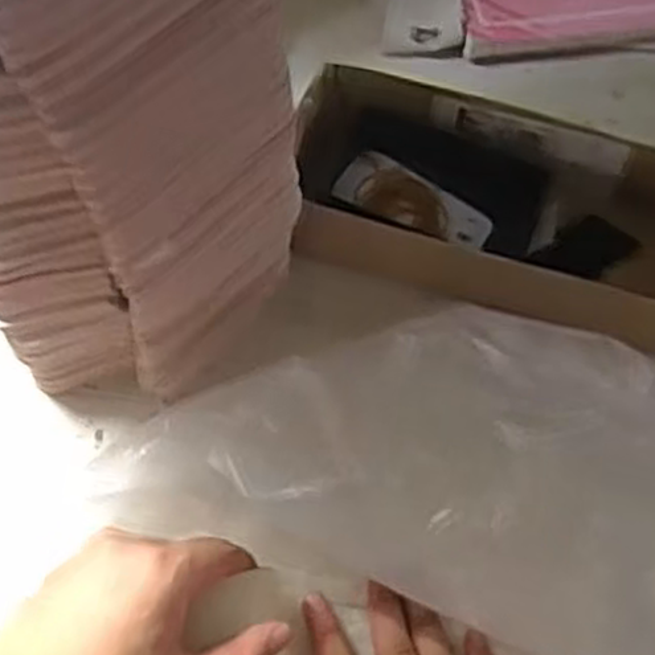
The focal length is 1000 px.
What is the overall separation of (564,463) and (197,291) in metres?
0.208

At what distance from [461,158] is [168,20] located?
12.98 inches

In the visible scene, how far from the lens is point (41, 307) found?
20.71 inches

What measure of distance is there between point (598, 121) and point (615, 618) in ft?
1.272

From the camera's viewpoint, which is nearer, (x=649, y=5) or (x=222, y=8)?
(x=222, y=8)

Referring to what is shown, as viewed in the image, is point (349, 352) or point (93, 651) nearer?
point (93, 651)

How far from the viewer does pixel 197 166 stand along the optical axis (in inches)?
17.28

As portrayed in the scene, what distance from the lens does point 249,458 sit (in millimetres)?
510

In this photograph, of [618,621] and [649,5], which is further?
[649,5]

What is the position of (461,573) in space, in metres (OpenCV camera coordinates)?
(0.064, 0.117, 0.478)

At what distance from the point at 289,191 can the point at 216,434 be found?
5.39 inches

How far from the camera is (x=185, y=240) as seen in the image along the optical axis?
0.481 metres

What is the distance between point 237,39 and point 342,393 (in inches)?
7.70

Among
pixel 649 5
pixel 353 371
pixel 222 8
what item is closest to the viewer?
pixel 222 8

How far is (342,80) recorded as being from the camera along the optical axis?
25.56 inches

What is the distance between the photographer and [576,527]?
469 mm

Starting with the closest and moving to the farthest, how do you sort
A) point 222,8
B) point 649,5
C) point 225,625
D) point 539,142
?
point 222,8
point 225,625
point 539,142
point 649,5

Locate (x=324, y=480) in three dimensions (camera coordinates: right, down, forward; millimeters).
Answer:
(-1, 75, 489)

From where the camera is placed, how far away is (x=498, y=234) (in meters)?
0.686

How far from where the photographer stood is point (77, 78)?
1.201 feet

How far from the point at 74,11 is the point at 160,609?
0.785 ft

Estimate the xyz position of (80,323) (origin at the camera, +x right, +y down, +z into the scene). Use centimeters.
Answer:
(-13.4, -0.2, 54.4)

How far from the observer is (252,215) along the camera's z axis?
0.527 meters
